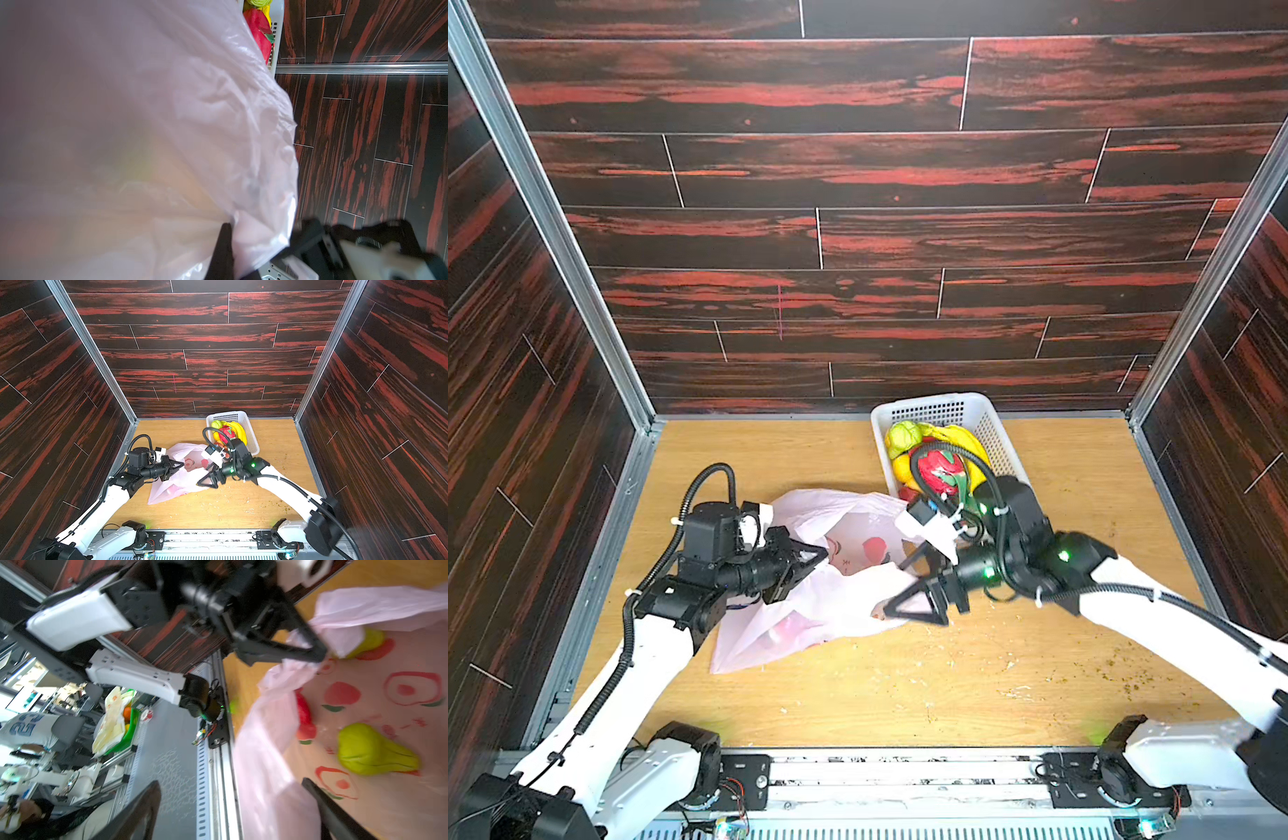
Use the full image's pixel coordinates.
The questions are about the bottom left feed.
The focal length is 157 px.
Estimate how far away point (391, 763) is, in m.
0.214
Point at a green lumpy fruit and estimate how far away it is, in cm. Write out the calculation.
Pixel: (371, 751)
Endpoints: (364, 775), (386, 737)
Apparent size = √((386 − 364)² + (775 − 737)²) = 44 px
Physical size ≈ 5.9 cm
Distance from the camera = focal length × physical size / apparent size = 157 × 5.9 / 44 = 21.1 cm
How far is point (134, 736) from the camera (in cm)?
80.2
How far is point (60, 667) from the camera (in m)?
0.296
